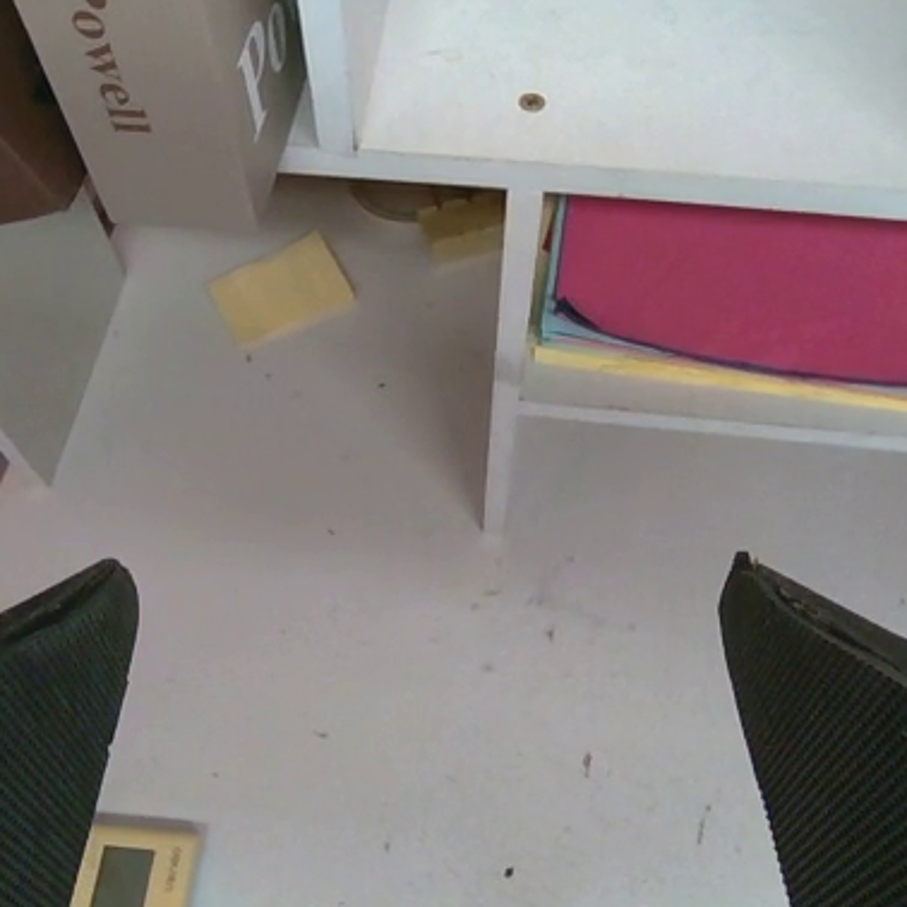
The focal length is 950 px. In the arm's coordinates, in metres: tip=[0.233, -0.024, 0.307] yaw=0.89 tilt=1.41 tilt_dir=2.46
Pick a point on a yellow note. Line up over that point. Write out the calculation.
Yellow note: at (296, 289)
Spot straight below the gripper: (442, 864)
Gap right in the picture ≈ -0.084 m
Gap up in the picture ≈ 0.318 m
Picture right, in the arm's axes = (cos(yaw), sin(yaw)) = (cos(0.89), sin(0.89)) = (0.629, 0.777)
Picture up, in the arm's axes = (-sin(yaw), cos(yaw)) = (-0.777, 0.629)
Move = gap right × picture right + gap up × picture up = -0.084 × (0.629, 0.777) + 0.318 × (-0.777, 0.629) = (-0.300, 0.135) m
Target = tip + move = (0.233, -0.024) + (-0.300, 0.135) = (-0.067, 0.111) m
Distance to move = √((-0.300)² + 0.135²) = 0.329 m
Lined up already (within 0.02 m)? 0.329 ≥ 0.02, so no
